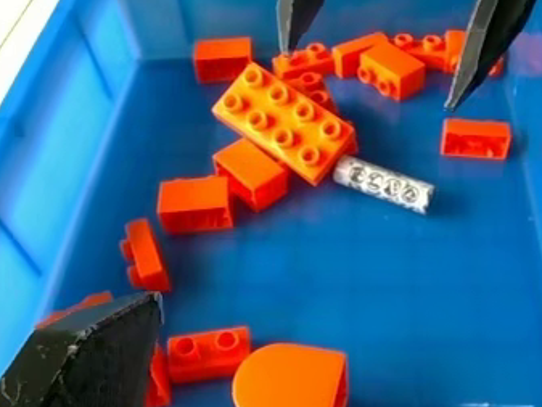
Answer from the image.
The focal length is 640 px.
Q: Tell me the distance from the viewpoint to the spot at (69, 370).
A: About 6.9 centimeters.
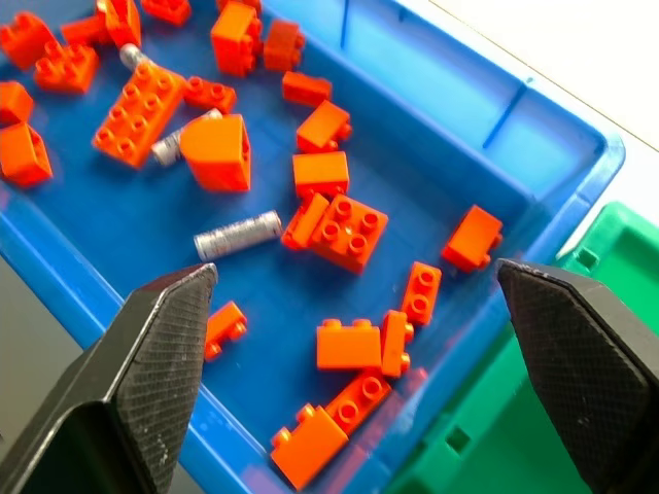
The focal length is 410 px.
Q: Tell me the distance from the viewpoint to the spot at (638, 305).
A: About 17.4 centimeters.
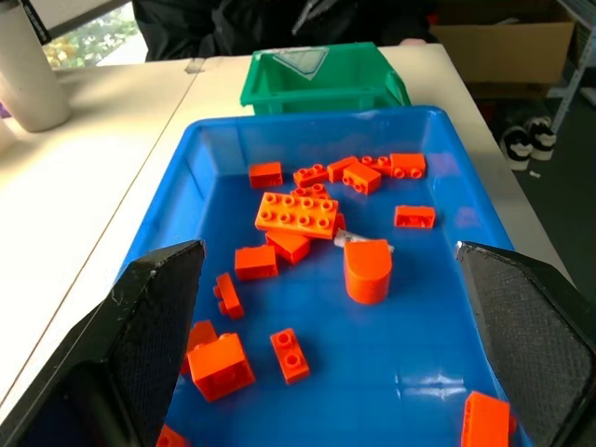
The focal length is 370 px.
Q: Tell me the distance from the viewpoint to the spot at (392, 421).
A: About 19.7 centimeters.
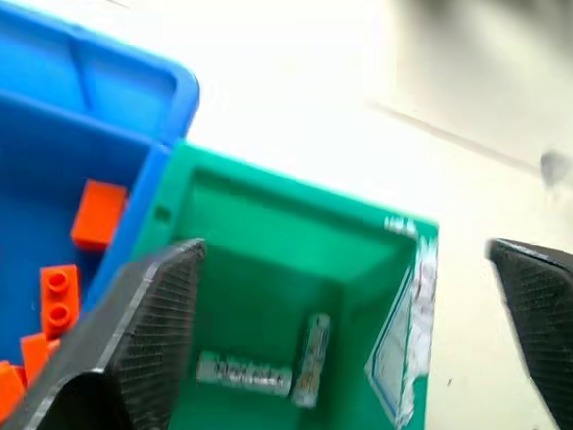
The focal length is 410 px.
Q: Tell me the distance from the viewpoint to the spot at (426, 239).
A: About 17.2 centimeters.
